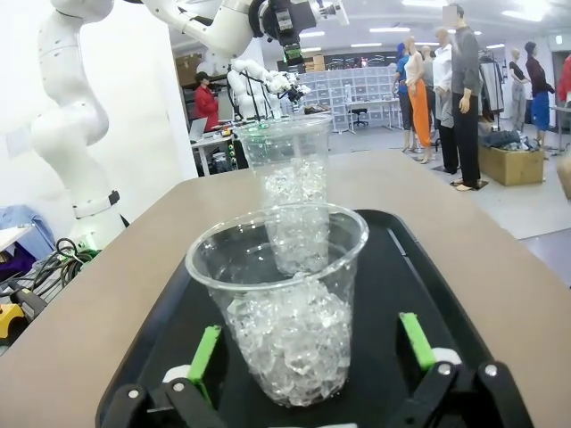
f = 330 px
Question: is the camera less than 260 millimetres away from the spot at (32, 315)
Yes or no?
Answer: no

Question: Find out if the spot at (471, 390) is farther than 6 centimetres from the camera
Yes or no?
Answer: yes

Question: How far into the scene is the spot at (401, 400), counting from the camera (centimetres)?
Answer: Maybe 15.8 centimetres.

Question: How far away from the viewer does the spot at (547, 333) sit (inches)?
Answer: About 6.3 inches from the camera.

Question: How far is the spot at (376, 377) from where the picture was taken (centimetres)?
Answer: It's 17.8 centimetres away.

